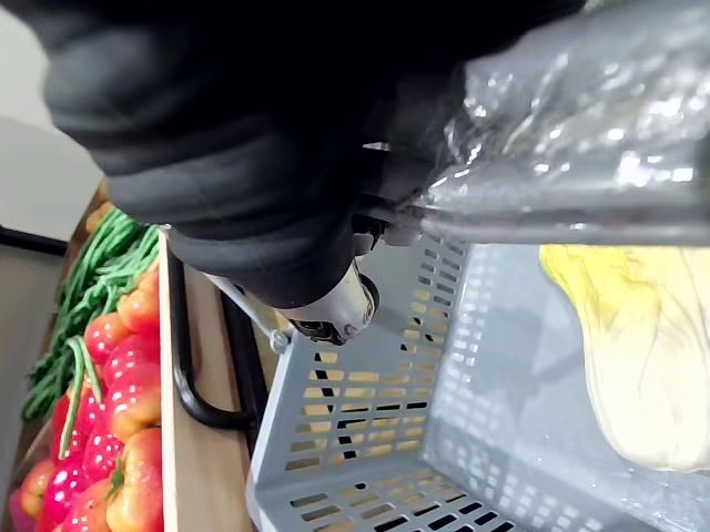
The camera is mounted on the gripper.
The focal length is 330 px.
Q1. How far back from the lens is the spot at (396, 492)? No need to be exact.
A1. around 28 cm

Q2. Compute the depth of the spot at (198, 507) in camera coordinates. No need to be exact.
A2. around 25 cm

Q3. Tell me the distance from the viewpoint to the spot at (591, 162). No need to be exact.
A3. around 5 cm

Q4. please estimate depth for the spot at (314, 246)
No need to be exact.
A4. around 7 cm

